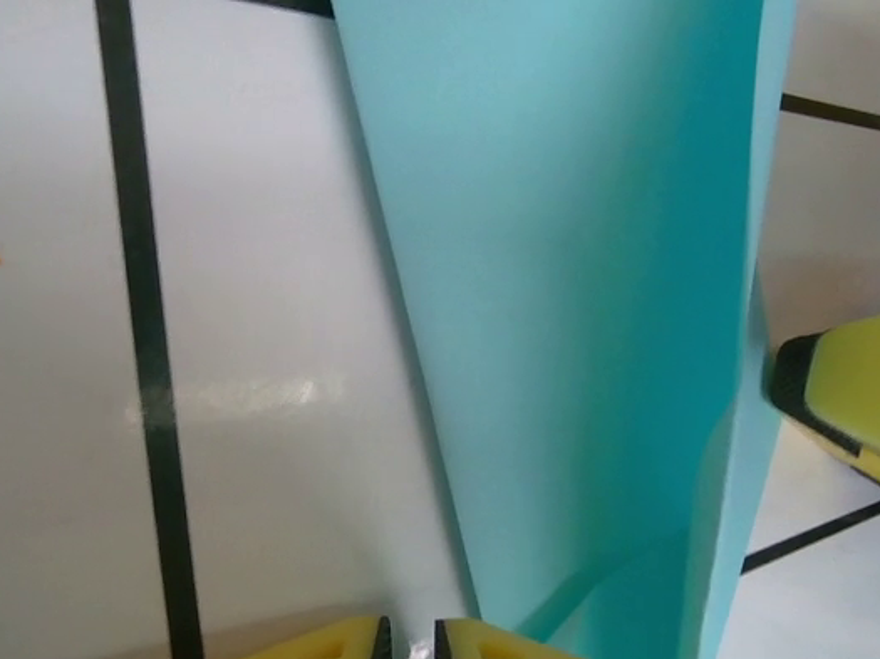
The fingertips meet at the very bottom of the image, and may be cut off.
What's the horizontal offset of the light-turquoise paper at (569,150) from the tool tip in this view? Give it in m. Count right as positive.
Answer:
+0.026
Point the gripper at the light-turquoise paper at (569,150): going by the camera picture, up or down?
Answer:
up
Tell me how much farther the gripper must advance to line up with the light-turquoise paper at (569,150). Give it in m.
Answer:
0.050
